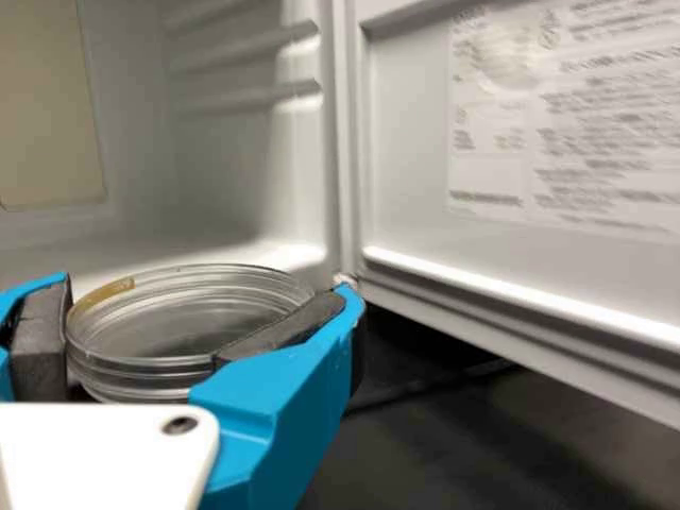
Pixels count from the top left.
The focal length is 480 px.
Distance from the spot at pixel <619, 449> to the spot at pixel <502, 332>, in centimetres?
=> 8.7 centimetres
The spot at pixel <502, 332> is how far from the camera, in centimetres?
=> 29.0 centimetres
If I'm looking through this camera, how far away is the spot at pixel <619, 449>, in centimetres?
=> 26.6 centimetres
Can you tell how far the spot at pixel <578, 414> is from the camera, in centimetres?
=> 29.9 centimetres
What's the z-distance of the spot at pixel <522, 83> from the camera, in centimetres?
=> 24.5 centimetres
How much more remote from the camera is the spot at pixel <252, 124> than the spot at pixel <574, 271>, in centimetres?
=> 20.4 centimetres
